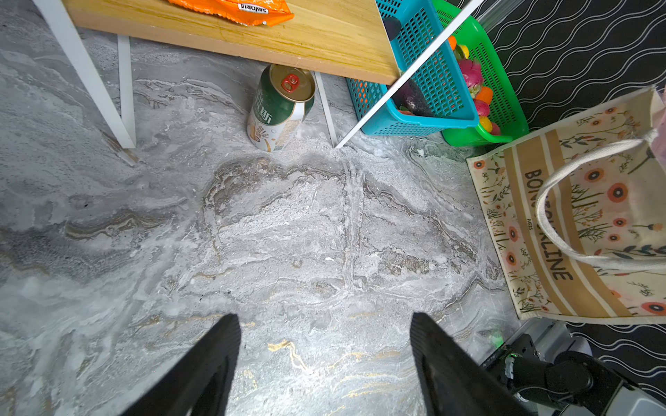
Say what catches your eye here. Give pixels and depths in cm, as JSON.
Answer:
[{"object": "green-white can", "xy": [281, 107], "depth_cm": 25.8}]

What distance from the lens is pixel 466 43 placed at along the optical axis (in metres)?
0.697

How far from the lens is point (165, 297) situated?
243 mm

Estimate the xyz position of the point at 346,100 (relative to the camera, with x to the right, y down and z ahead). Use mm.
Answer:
(38, -176, 461)

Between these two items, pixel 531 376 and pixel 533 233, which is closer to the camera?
pixel 531 376

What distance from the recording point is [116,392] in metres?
0.208

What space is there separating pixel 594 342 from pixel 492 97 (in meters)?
0.623

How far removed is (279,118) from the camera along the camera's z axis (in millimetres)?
269

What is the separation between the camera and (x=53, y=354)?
0.197 m

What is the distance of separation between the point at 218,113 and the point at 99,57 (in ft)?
0.452

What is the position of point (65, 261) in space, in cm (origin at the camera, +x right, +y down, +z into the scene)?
(-24.3, 5.9, 21.6)

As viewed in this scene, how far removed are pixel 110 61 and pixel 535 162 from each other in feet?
2.459

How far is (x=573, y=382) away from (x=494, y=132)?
1.632ft

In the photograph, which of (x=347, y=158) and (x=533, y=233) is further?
(x=533, y=233)

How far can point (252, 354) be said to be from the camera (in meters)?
0.264

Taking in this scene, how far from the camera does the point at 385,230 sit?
0.411 metres

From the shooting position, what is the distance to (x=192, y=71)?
32.8 centimetres

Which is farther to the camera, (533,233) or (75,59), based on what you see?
(533,233)
